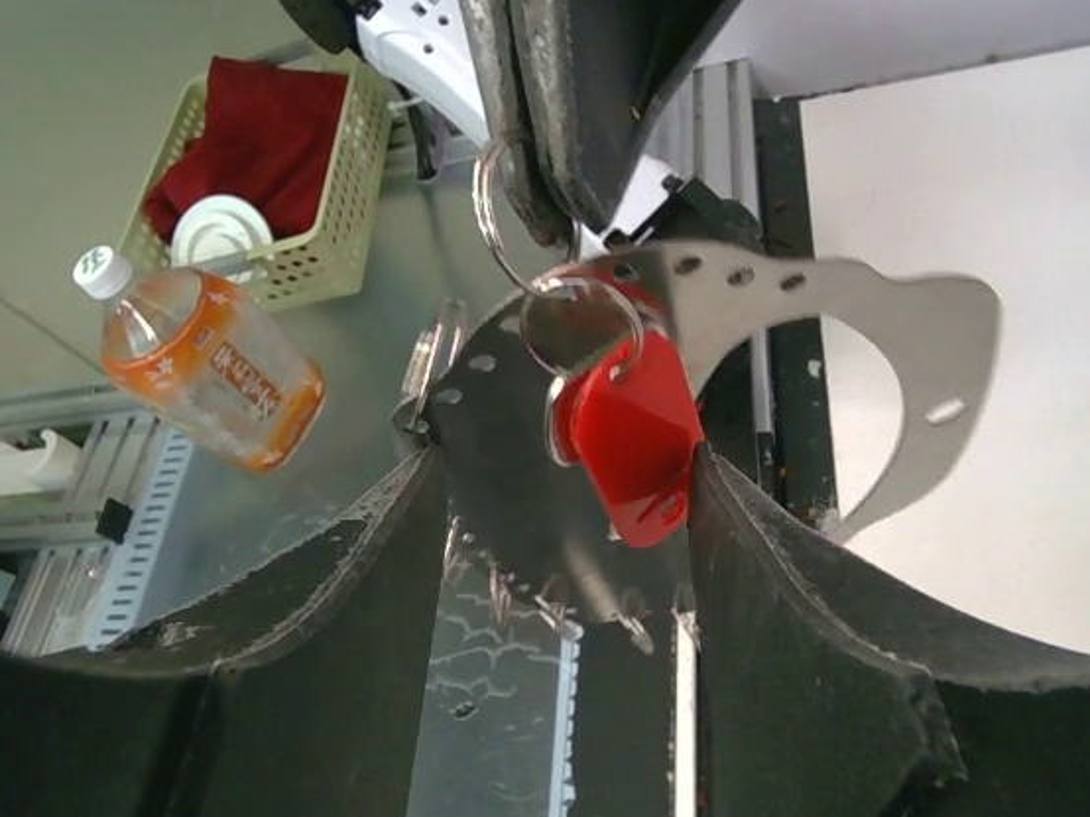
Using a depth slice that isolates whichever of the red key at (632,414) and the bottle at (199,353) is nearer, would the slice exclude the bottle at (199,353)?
yes
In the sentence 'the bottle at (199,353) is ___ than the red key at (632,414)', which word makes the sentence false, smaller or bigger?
smaller
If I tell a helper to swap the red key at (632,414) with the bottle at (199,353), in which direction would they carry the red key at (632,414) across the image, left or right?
left
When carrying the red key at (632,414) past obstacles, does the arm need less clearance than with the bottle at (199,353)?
yes
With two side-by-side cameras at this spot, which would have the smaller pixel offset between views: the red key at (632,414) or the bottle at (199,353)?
the bottle
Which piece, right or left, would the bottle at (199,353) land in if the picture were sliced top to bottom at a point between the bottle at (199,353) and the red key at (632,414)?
left
